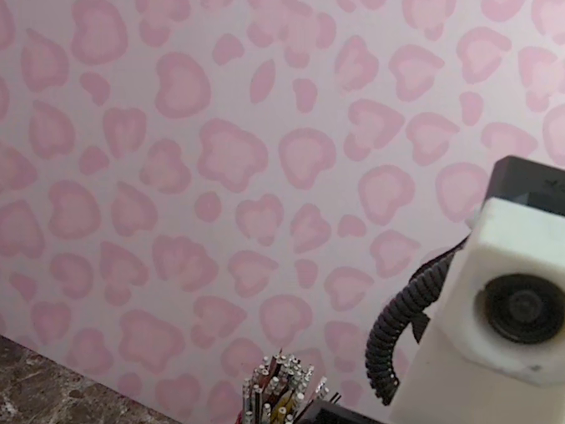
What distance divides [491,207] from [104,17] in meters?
0.658

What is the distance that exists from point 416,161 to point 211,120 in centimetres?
25.6

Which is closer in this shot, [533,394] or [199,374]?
[533,394]

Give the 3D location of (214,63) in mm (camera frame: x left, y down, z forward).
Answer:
(76, -162, 699)

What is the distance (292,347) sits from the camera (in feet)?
2.490

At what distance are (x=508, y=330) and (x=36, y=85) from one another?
0.707 m

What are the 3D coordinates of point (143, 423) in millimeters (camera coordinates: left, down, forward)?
(165, 242, 686)

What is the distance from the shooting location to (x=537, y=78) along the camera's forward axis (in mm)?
663

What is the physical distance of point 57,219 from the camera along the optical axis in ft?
2.472

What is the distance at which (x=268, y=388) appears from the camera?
1.771 ft

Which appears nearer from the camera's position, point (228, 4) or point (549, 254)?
point (549, 254)

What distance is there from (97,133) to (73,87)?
5.5cm

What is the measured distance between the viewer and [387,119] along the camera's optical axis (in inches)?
27.24

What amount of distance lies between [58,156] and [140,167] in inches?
3.94

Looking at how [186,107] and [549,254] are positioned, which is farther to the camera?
[186,107]

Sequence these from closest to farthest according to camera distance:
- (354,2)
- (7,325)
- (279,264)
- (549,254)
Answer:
1. (549,254)
2. (354,2)
3. (279,264)
4. (7,325)

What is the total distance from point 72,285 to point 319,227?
1.090ft

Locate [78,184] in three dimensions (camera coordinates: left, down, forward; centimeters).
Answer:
(25.0, -2.9, 74.2)

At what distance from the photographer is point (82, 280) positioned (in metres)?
0.767

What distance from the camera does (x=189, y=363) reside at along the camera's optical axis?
776mm

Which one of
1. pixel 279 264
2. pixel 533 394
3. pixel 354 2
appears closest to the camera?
pixel 533 394

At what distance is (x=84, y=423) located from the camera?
645 mm

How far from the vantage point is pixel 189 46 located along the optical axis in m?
0.697
